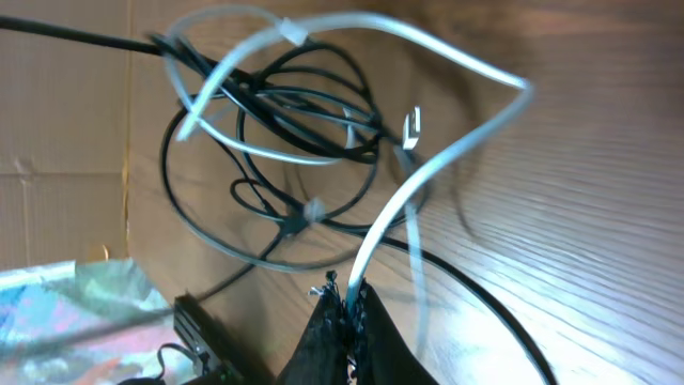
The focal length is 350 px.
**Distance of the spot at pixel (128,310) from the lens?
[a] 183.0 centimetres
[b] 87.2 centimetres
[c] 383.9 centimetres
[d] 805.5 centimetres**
b

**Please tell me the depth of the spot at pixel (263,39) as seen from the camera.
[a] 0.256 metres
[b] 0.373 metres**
b

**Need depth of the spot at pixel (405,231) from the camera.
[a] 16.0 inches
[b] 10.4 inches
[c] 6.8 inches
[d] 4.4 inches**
b

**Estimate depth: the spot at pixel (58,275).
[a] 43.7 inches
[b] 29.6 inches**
b

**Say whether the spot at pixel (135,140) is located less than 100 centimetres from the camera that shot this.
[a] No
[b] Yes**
b

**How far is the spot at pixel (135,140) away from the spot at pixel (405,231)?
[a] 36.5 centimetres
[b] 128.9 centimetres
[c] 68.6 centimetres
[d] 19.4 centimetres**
c

